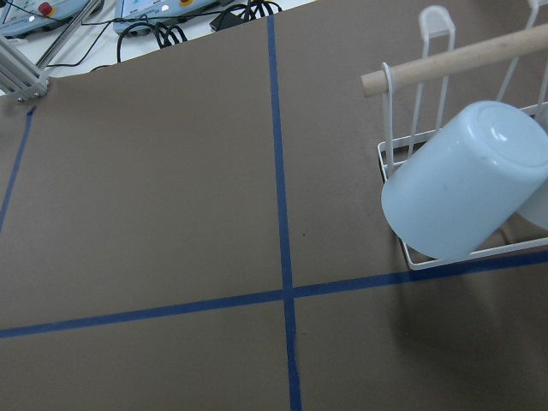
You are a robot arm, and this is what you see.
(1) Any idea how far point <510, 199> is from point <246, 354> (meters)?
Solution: approx 0.255 m
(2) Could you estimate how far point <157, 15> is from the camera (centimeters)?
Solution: Somewhere near 76.7 cm.
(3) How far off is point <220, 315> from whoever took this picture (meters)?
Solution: That's 0.385 m.
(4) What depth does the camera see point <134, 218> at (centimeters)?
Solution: It's about 47.0 cm away.
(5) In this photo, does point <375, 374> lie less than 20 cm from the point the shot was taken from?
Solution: no
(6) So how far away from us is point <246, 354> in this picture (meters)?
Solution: It's about 0.361 m away.
